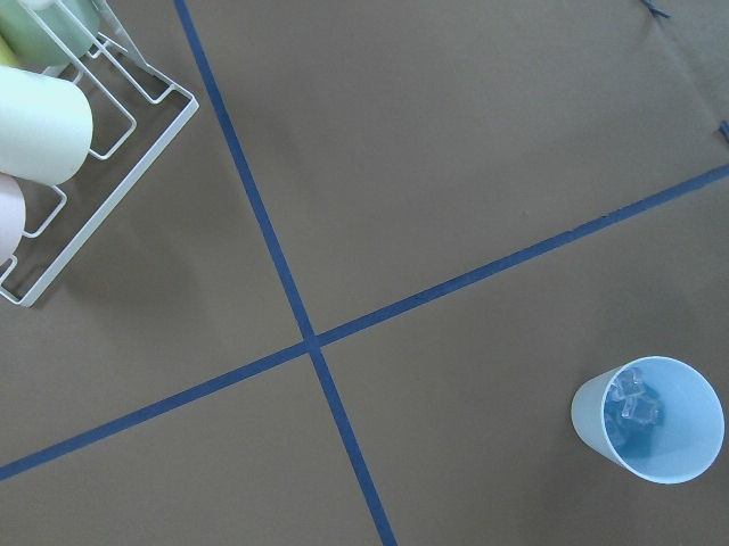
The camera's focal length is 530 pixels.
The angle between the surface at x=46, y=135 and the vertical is 24 deg.
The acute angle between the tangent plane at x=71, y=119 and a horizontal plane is 57 deg.
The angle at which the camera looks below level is 77 deg.
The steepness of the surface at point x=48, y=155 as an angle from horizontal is 69 deg.
